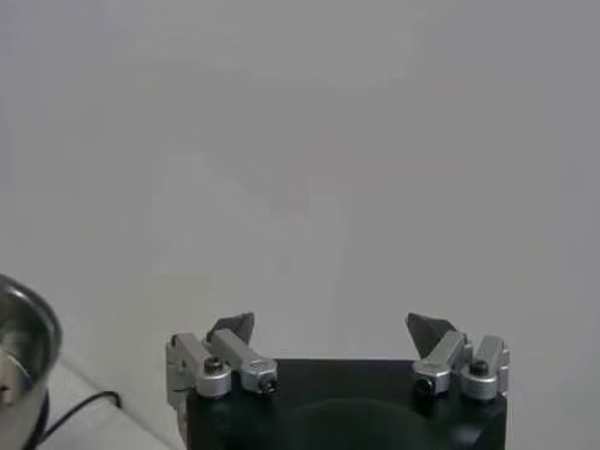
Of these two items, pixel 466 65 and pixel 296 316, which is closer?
pixel 466 65

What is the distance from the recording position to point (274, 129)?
0.449 metres

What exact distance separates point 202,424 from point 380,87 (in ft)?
1.149

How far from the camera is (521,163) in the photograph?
0.341 m

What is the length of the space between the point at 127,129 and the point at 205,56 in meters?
0.154

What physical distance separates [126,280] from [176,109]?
0.248m

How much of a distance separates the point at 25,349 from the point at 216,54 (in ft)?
1.194

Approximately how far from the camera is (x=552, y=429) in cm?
34.4

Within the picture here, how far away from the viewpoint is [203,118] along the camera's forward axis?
49.1cm

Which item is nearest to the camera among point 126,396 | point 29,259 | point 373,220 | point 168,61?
point 373,220

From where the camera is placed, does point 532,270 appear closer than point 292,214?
Yes

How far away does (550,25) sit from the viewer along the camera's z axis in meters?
0.322

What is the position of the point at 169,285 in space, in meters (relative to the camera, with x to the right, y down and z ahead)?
(-0.173, 0.080, 0.534)

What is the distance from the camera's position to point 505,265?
1.156ft

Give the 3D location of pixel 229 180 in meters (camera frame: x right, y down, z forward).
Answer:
(-0.084, -0.053, 0.480)

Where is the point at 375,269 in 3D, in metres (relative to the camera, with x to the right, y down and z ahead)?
(0.078, 0.046, 0.407)

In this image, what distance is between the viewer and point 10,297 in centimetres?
38.3

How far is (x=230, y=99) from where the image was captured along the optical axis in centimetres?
47.3

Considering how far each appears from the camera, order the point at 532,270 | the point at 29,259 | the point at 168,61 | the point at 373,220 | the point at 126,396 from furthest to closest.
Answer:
the point at 29,259, the point at 126,396, the point at 168,61, the point at 373,220, the point at 532,270

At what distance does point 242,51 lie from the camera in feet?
1.517

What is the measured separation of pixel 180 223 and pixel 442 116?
339 mm

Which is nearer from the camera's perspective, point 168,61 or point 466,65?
point 466,65

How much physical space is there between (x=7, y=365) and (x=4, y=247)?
424mm
